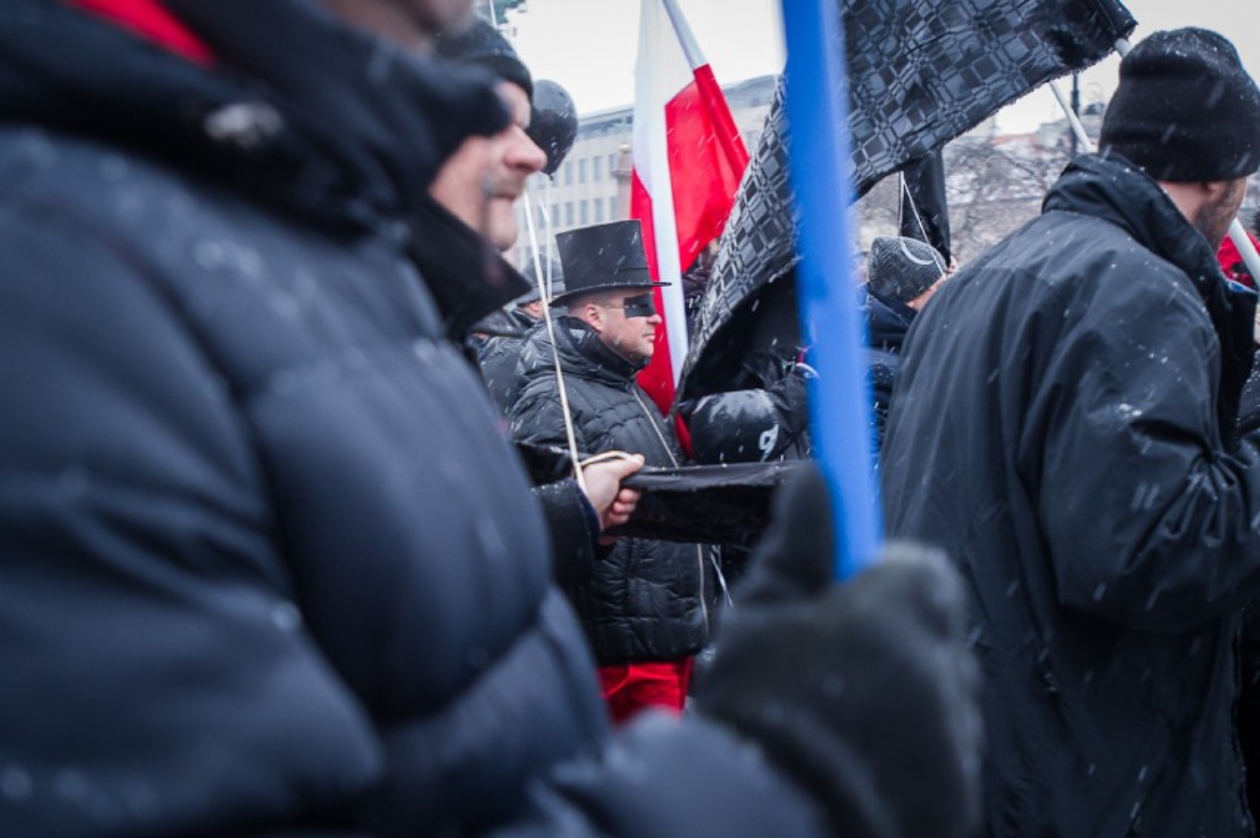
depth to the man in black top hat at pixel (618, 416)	436 cm
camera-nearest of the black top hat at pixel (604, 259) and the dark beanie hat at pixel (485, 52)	The dark beanie hat
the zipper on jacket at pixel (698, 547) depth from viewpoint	432 cm
